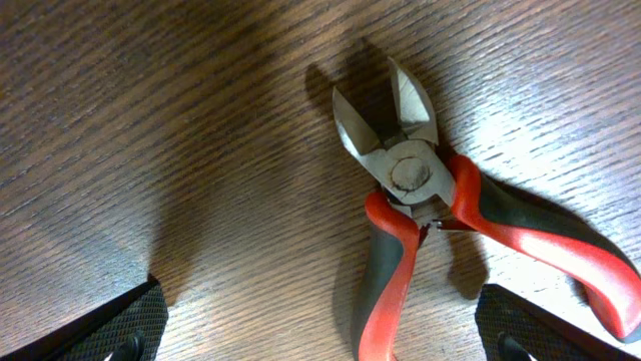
### Which way, and how far, should the hand shift sideways to be centered on the pliers?
right 0.052 m

### Up-down offset from the TCP line to the pliers, per the wrist camera?
up 0.029 m

### What's the range from the camera to the pliers?
0.073 m

